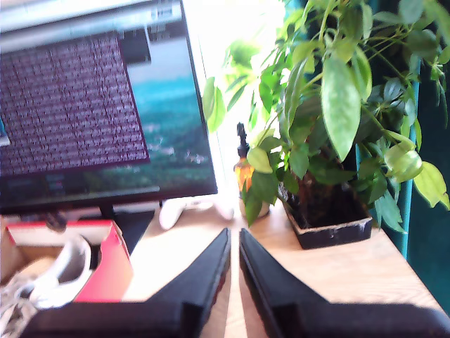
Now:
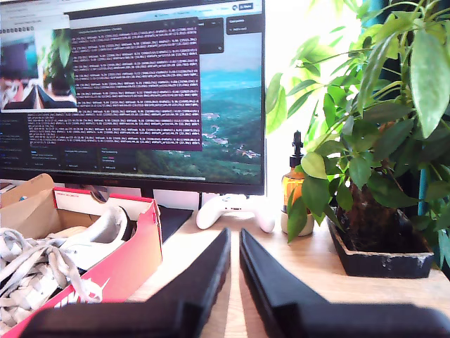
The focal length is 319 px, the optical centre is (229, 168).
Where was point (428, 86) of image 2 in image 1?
[339, 113]
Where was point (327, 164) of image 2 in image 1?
[270, 158]
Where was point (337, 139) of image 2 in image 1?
[276, 134]
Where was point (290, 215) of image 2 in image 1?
[245, 202]
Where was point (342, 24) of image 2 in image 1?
[263, 10]
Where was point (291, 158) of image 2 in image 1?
[238, 149]
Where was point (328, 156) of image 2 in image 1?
[270, 151]
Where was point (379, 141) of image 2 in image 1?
[312, 134]
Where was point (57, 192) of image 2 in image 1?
[11, 229]
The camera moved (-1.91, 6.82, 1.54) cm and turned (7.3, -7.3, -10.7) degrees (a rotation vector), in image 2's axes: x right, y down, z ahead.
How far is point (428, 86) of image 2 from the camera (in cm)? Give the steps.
Match in image 1: (339, 113)
Lens distortion: small
With the camera's turn undone = (339, 113) rotated by (-7.3, 7.3, 10.7) degrees = (390, 178)
Shift in y = 178 - 86 = 92 px
Pixels from centre = 178 - 168 = 10 px
Depth = (focal length × move down - pixels from centre × move ahead) / shift = (319 × 6.82 - 10 × 1.54) / 92 = (2175.58 - 15.4) / 92 = 2160.18 / 92 = 23.5 cm
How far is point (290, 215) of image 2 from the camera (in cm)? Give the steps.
Match in image 1: (245, 202)
Lens distortion: small
With the camera's turn undone = (245, 202) rotated by (-7.3, 7.3, 10.7) degrees = (276, 251)
Shift in y = 251 - 215 = 36 px
Pixels from centre = 251 - 168 = 83 px
Depth = (focal length × move down - pixels from centre × move ahead) / shift = (319 × 6.82 - 83 × 1.54) / 36 = (2175.58 - 127.82) / 36 = 2047.76 / 36 = 56.9 cm
